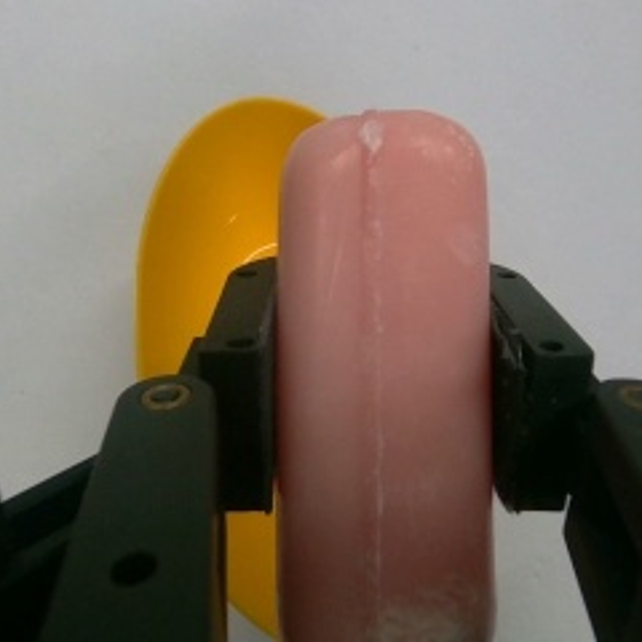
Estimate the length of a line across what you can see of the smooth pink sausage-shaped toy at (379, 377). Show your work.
Actual size ≈ 2.7 cm
Edges: (279, 378), (488, 376)
Size in pixels = √((488 − 279)² + (378 − 376)²) = 209 px
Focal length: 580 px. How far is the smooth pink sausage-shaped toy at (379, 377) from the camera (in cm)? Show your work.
Depth = focal length × actual size / size in pixels = 580 × 2.7 / 209 = 7.5 cm
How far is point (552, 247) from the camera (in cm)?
19.8
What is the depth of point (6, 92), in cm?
20.4
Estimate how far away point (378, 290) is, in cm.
6.9
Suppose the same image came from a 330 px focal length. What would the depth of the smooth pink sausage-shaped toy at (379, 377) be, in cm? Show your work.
Depth = focal length × actual size / size in pixels = 330 × 2.7 / 209 = 4.3 cm
